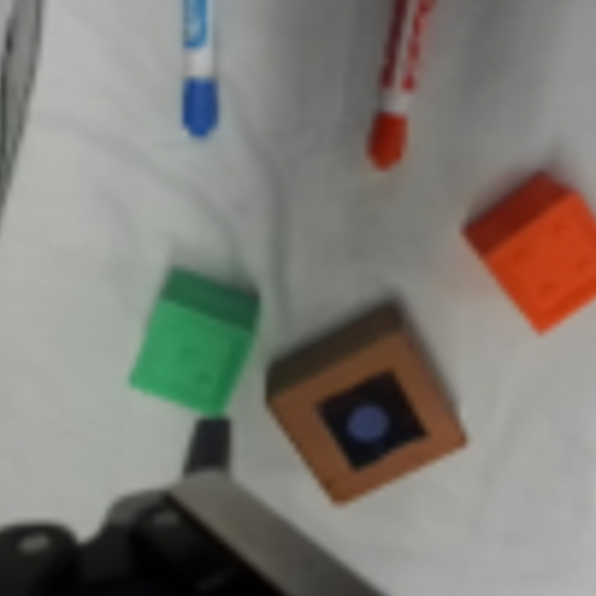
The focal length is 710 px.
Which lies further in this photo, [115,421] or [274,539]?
[115,421]

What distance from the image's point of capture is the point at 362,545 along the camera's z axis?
1.613 feet

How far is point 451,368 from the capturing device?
448 mm

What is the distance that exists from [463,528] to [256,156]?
0.288 meters

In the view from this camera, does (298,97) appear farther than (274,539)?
Yes

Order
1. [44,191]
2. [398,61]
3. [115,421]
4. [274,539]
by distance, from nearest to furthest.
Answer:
[274,539]
[398,61]
[44,191]
[115,421]

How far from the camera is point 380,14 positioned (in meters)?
0.381

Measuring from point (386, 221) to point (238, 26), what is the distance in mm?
133

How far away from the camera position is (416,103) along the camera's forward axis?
39.6 cm

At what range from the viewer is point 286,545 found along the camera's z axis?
9.2cm

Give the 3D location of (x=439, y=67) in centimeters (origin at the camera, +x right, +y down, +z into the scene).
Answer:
(7.5, -12.2, 39.0)

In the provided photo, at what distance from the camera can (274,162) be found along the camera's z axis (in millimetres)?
406

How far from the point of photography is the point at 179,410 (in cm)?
45.7

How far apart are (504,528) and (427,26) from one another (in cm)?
32.7

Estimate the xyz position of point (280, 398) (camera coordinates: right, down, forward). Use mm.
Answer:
(-11, 59, 413)

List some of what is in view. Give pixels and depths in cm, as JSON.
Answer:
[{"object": "orange cube", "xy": [545, 250], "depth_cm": 37.6}, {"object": "red pen", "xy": [398, 67], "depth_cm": 37.3}, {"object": "blue pen", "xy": [197, 56], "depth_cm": 37.5}, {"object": "green cube", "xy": [197, 339], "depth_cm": 40.3}]

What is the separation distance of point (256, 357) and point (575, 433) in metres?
0.213

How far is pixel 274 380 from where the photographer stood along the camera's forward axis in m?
0.429
